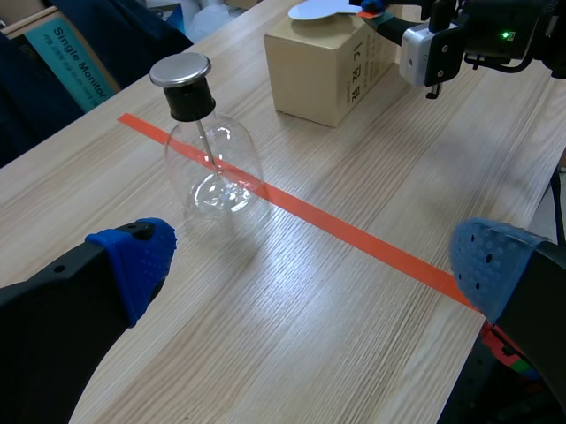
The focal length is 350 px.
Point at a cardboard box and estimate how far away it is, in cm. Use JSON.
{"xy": [325, 62], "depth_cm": 37.9}
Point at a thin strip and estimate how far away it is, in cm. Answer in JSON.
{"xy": [437, 278], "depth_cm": 30.2}
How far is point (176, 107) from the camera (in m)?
0.29
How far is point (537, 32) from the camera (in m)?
0.23
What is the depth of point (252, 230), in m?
0.36
